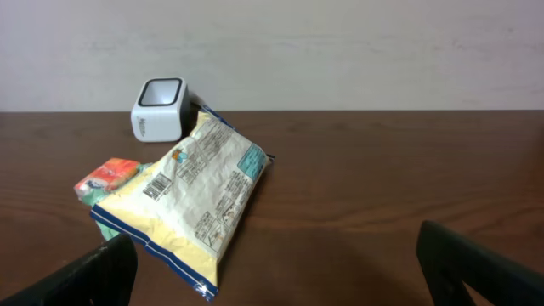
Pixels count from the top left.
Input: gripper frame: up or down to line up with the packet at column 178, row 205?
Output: down
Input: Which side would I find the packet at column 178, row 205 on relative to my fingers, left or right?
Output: left
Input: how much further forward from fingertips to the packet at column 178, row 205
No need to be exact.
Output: around 143 millimetres
